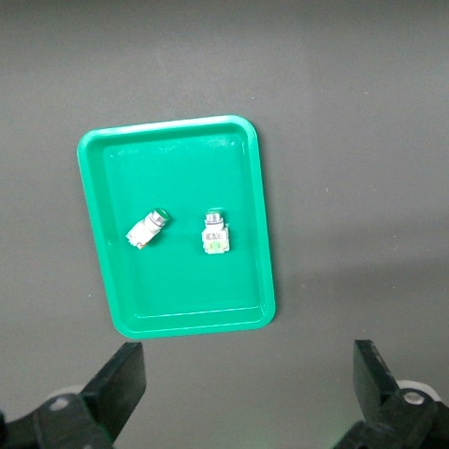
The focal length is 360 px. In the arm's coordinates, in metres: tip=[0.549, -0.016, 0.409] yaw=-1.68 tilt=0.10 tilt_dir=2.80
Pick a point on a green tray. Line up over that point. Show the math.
Green tray: at (186, 167)
Where the gripper would land: (272, 220)
Offset right in the image ≈ -0.130 m
Offset up in the image ≈ 0.084 m
Image right, in the arm's axes = (cos(yaw), sin(yaw)) = (cos(-1.68), sin(-1.68)) = (-0.109, -0.994)
Image up, in the arm's axes = (-sin(yaw), cos(yaw)) = (0.994, -0.109)
Move = offset right · image right + offset up · image up = -0.130 · (-0.109, -0.994) + 0.084 · (0.994, -0.109) = (0.098, 0.120) m
New position = tip + move = (0.549, -0.016) + (0.098, 0.120) = (0.647, 0.104) m
Distance to move = √(0.098² + 0.120²) = 0.155 m
Lined up before moving (within 0.02 m)? 0.155 ≥ 0.02, so no
